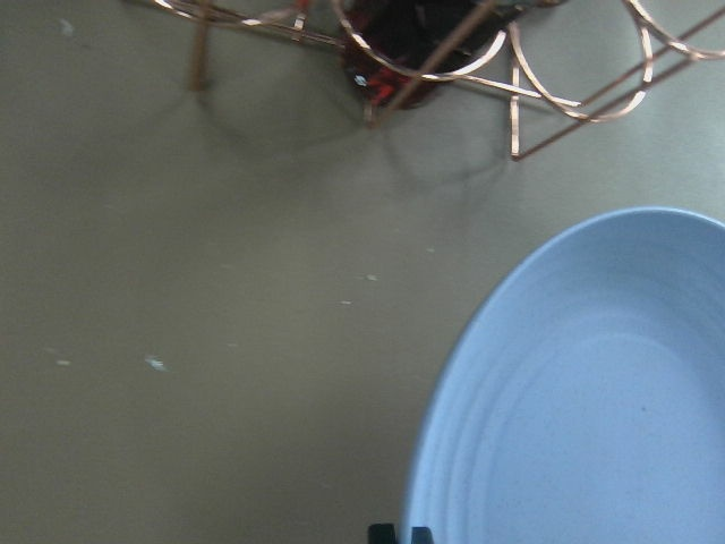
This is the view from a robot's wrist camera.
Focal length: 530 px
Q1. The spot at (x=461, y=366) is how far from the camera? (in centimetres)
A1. 17.3 cm.

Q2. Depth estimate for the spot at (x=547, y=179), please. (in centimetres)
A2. 31.0 cm.

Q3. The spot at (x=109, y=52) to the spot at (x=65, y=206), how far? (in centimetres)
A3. 7.4 cm.

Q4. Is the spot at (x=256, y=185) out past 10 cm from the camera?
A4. Yes.

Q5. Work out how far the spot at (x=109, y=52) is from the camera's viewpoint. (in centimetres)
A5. 23.7 cm.

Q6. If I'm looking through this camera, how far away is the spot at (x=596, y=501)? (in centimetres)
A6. 20.1 cm.

